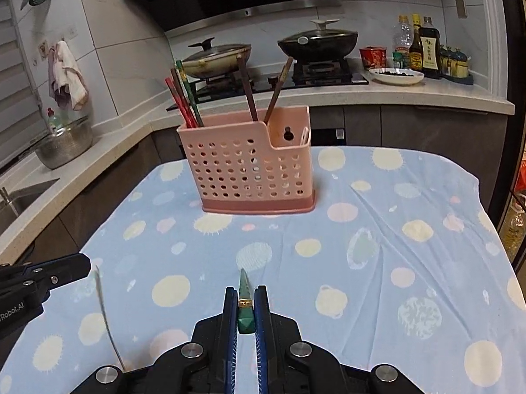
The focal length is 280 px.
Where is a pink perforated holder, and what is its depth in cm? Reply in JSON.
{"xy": [249, 167], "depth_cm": 37.9}
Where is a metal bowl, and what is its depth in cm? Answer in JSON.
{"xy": [56, 149], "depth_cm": 76.7}
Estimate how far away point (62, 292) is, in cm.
36.9
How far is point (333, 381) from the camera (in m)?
0.06
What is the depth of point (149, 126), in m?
0.92
